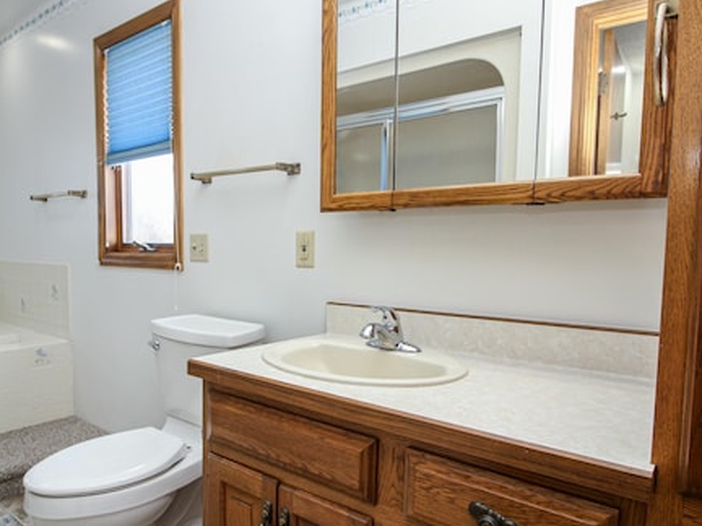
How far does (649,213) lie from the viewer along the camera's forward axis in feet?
3.64

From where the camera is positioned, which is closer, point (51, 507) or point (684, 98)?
point (684, 98)

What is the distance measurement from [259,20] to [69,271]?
5.39 ft

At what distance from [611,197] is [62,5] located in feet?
8.83

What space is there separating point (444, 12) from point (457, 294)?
724 millimetres

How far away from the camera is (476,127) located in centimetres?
129

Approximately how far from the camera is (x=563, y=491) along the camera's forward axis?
0.72 metres

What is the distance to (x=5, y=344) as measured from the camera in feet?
8.22

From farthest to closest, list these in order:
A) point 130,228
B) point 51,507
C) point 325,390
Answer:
point 130,228 > point 51,507 > point 325,390

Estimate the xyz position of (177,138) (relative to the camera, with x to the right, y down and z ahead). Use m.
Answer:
(-0.69, -0.49, 2.00)

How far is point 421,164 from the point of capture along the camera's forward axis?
1.37 metres

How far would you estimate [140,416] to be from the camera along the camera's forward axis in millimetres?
2181

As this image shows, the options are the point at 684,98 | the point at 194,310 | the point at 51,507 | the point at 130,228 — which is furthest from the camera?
the point at 130,228

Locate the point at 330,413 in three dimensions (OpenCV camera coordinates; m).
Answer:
(-0.04, 0.28, 0.93)

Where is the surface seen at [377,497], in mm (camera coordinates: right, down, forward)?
(46, 420, 901)

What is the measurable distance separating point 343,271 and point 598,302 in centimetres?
69

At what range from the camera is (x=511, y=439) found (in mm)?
744

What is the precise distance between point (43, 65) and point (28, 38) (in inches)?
9.8

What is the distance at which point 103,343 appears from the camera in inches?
92.9

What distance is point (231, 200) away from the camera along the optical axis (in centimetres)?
184

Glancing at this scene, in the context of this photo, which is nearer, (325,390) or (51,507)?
(325,390)

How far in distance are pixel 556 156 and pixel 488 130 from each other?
18 centimetres

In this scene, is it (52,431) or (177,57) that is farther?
(52,431)
